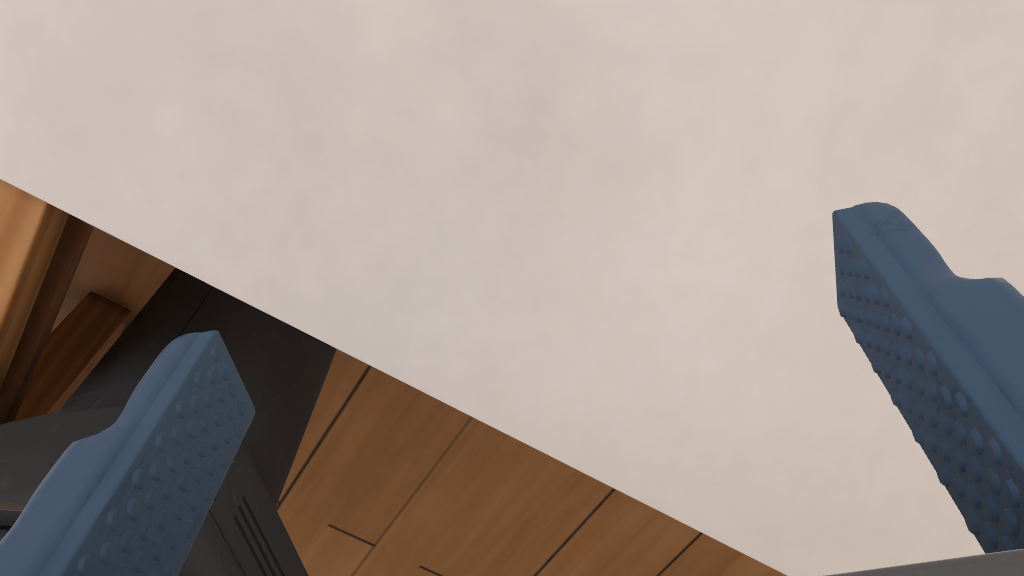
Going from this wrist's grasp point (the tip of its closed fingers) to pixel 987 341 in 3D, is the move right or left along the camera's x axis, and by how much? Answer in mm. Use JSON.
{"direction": "right", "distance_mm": 56}

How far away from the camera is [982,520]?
9.9 centimetres

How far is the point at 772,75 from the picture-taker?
16.74 inches

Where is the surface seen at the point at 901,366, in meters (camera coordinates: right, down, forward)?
(0.055, 0.011, 0.120)

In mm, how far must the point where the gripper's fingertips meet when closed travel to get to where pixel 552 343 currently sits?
354

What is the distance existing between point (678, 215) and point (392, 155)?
159 millimetres

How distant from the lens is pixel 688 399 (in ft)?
1.721

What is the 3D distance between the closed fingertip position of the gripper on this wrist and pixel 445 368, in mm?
369

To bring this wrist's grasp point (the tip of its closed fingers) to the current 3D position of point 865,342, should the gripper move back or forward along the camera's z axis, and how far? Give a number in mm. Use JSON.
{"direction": "back", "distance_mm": 21}

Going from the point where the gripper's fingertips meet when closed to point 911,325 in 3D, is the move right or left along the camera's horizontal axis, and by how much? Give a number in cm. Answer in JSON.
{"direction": "right", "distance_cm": 5.1}

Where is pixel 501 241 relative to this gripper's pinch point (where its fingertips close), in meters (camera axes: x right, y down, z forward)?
(-0.008, -0.032, 0.320)

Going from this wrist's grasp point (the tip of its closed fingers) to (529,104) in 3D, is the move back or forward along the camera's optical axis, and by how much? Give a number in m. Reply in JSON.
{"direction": "forward", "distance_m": 0.281}

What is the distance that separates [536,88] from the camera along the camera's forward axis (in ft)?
1.416

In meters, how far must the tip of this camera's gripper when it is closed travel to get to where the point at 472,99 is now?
0.300

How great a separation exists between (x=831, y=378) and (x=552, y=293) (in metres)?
0.180

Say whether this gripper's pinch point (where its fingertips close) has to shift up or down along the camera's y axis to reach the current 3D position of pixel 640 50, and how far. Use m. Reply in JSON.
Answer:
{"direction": "up", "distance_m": 0.124}

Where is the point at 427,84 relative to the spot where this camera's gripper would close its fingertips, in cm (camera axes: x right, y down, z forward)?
(-4.5, -11.0, 27.8)

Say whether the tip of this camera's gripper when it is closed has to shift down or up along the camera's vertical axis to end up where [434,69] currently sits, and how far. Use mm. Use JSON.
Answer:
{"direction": "up", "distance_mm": 116}

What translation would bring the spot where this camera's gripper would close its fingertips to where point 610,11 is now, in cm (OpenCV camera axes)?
(4.6, -14.0, 25.8)

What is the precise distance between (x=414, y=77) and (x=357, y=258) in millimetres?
111
